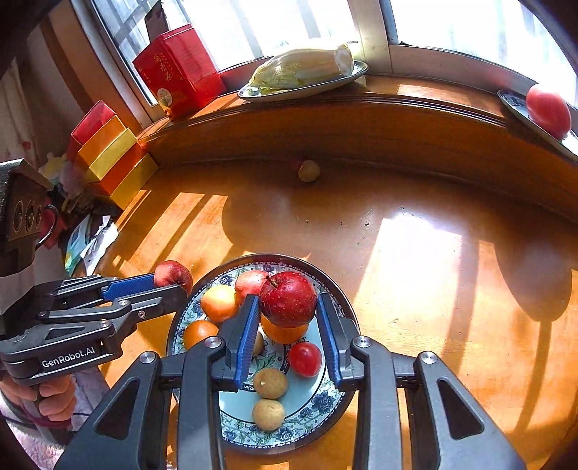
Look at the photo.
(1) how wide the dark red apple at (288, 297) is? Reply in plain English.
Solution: Roughly 1.2in.
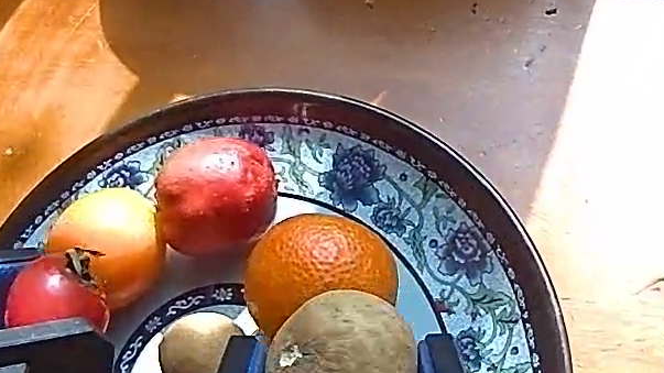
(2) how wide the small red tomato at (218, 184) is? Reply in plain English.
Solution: Roughly 1.3in.
